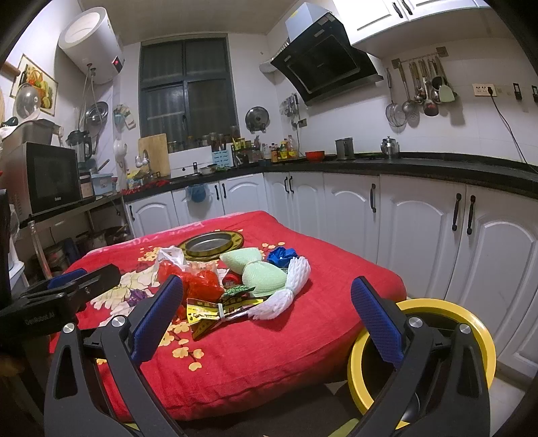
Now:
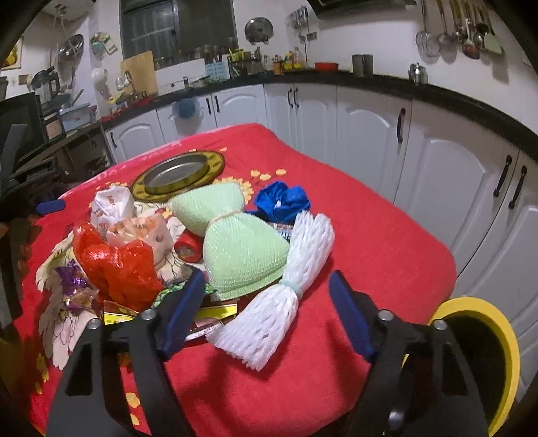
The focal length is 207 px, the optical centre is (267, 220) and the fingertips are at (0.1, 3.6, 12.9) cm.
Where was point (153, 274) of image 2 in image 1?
[219, 285]
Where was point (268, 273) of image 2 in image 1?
[277, 287]
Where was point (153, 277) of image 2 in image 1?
[220, 286]
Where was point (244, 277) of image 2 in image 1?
[266, 287]
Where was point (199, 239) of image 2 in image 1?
[238, 275]
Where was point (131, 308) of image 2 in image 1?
[206, 301]
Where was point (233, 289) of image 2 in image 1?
[261, 293]
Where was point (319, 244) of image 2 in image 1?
[301, 269]
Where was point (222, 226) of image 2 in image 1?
[252, 266]
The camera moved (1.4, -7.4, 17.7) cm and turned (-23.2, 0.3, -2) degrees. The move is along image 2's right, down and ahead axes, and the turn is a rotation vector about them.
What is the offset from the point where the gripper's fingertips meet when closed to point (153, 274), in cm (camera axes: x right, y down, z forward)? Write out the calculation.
Same point in image 1: (219, 285)
Lens distortion: noticeable, but triangulation still works here
With the camera's turn undone = (219, 285) rotated by (23.2, -0.3, 2) degrees = (219, 197)
Parallax in y = 197 - 274 = -77 px
Pixels from centre = 197 - 220 = -23 px
Depth = (focal length × move down - pixels from centre × move ahead) / parallax = (207 × (-7.4) - (-23) × 17.7) / (-77) = (-1531.8 - (-407.1)) / (-77) = -1124.7 / (-77) = 14.6 cm
Right of the camera ≈ -9.4 cm
Down from the camera ≈ 4.3 cm
Offset = (right, down, depth) - fingertips = (-9.4, 4.3, 14.6) - (0.1, 3.6, 12.9) = (-9.5, 0.7, 1.7) cm
If I closed now, would that point be between the fingertips? no
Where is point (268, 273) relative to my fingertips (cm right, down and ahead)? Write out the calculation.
Same point in image 1: (277, 287)
Lens distortion: small
With the camera's turn undone = (277, 287) rotated by (23.2, -0.3, 2) degrees = (275, 201)
Parallax in y = 201 - 273 = -72 px
Pixels from centre = 201 - 220 = -19 px
Depth = (focal length × move down - pixels from centre × move ahead) / parallax = (207 × (-7.4) - (-19) × 17.7) / (-72) = (-1531.8 - (-336.3)) / (-72) = -1195.5 / (-72) = 16.6 cm
Right of the camera = (x - centre x) × depth / focal length = (268 - 267) × 16.6 / 207 = 0.1 cm
Down from the camera = (y - centre y) × depth / focal length = (273 - 220) × 16.6 / 207 = 4.3 cm
Offset = (right, down, depth) - fingertips = (0.1, 4.3, 16.6) - (0.1, 3.6, 12.9) = (0.0, 0.7, 3.7) cm
If I closed now, would that point be between the fingertips? no
